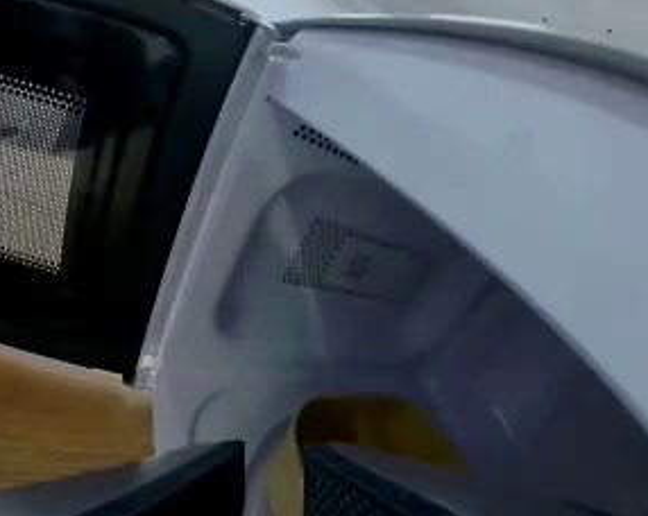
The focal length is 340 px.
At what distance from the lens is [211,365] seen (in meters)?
0.22

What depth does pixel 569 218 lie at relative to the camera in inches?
1.46

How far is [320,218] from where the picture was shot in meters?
0.22

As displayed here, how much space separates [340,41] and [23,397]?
25.9 centimetres

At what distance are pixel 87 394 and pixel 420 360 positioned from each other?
0.29 m

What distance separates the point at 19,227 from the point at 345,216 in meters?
0.20

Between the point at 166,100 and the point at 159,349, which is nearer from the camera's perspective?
the point at 166,100

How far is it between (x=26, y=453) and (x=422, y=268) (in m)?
0.31

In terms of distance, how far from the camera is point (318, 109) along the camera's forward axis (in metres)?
0.10

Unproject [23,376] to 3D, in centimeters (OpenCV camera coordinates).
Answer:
(-19.9, 7.9, 17.1)

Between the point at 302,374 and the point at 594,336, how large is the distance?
9.72 inches

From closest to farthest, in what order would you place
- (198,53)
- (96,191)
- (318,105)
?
1. (318,105)
2. (198,53)
3. (96,191)

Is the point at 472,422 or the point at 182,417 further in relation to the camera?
the point at 472,422

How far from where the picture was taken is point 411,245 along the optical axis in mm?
261

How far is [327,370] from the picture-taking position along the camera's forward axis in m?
0.28

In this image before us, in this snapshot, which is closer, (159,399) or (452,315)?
(159,399)

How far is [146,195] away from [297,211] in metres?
0.09

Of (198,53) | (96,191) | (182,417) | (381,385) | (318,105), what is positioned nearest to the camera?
(318,105)

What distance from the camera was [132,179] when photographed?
0.489 feet

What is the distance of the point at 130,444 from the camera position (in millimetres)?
184

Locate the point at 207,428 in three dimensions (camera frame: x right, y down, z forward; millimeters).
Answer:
(-70, 105, 188)

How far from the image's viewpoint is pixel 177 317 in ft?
0.62

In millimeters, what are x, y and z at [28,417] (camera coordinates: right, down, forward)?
(-183, 100, 155)
